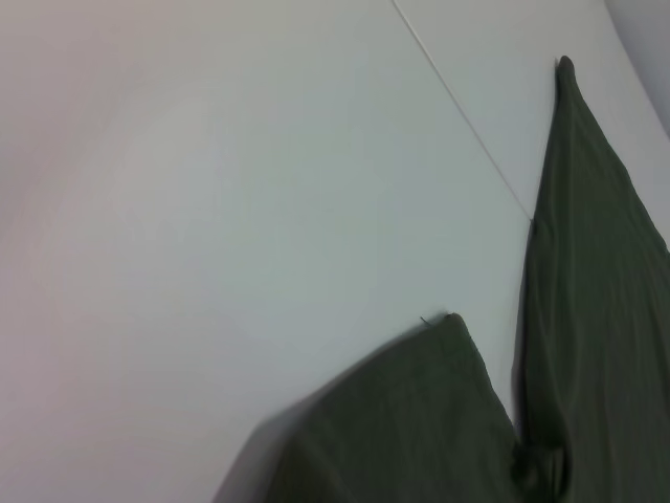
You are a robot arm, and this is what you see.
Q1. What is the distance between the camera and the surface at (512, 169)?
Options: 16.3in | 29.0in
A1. 16.3in

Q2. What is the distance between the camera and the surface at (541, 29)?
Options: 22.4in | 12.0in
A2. 22.4in

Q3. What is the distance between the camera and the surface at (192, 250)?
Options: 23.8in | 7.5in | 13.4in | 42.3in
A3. 7.5in

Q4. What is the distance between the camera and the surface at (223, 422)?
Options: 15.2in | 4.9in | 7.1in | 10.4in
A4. 7.1in

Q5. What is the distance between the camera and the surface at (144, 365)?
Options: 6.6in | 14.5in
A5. 6.6in

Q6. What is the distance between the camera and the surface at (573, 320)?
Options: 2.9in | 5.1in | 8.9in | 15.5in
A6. 15.5in

